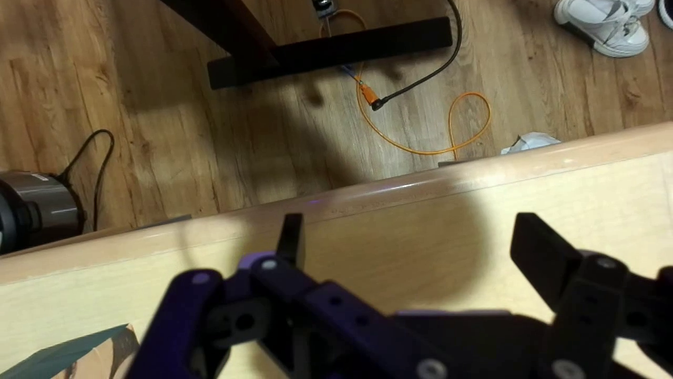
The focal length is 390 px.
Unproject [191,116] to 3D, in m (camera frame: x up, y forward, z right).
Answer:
(0.224, 1.159, -0.443)

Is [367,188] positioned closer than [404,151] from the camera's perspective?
Yes

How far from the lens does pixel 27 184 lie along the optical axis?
1043mm

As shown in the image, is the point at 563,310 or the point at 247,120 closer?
the point at 563,310

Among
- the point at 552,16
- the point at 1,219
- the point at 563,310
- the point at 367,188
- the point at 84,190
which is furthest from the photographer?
the point at 84,190

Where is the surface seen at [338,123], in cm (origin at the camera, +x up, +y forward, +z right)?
(19.6, 113.7, 0.0)

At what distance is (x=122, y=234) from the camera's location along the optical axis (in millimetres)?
395

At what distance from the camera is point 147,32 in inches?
45.29

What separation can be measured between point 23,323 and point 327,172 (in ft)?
2.714

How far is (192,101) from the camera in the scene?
1.156 m

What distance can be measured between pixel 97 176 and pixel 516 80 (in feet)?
4.215

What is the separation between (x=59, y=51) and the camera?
3.848 ft

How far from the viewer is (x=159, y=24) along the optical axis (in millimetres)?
1146

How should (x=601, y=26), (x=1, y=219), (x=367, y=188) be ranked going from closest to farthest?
(x=367, y=188), (x=1, y=219), (x=601, y=26)

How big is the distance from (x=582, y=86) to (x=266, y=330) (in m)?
1.252

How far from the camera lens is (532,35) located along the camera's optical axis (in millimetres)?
1090

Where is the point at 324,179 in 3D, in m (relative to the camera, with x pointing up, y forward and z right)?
(0.034, 1.149, -0.044)

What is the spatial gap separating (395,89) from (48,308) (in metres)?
0.956

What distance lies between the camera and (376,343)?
0.077 metres

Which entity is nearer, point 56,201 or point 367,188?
point 367,188

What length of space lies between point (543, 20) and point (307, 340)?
1.259 m

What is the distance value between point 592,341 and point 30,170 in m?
1.520

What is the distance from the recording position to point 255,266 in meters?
0.114
